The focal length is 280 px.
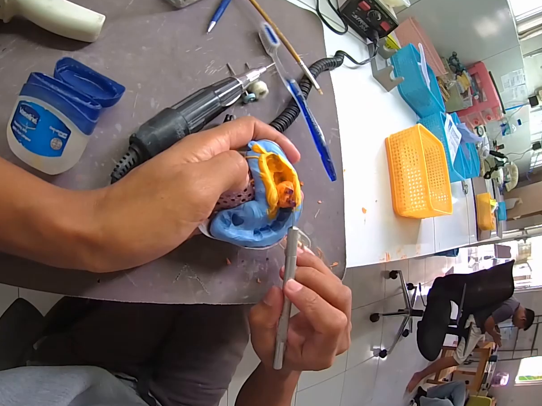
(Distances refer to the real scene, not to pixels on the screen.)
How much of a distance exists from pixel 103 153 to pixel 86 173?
0.75 inches

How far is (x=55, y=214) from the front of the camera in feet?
0.32

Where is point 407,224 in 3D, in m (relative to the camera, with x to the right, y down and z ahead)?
(0.228, 0.037, 0.417)

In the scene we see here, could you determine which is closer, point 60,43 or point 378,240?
point 60,43

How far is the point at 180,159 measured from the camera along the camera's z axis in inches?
5.20

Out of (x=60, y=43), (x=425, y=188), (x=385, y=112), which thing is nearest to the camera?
(x=60, y=43)

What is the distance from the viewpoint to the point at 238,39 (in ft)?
0.84

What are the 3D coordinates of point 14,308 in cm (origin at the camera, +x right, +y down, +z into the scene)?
(-45.8, 20.5, 31.2)

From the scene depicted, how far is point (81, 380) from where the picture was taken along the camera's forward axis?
186mm

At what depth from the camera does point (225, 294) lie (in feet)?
0.68

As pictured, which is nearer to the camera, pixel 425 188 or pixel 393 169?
pixel 425 188

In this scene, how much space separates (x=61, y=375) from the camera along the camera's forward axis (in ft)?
0.56

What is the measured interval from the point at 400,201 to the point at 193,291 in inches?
12.44

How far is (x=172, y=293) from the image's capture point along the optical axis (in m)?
0.18

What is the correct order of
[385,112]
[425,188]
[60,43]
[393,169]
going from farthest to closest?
1. [385,112]
2. [393,169]
3. [425,188]
4. [60,43]

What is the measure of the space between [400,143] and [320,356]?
1.080 feet

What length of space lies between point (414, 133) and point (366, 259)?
196mm

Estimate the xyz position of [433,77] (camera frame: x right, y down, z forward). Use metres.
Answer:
(0.413, -0.295, 0.543)

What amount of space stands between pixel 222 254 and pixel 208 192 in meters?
0.10

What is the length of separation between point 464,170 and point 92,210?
691 millimetres

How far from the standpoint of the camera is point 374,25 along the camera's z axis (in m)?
0.42

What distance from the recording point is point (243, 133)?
0.17 meters

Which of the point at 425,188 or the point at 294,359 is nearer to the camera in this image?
the point at 294,359
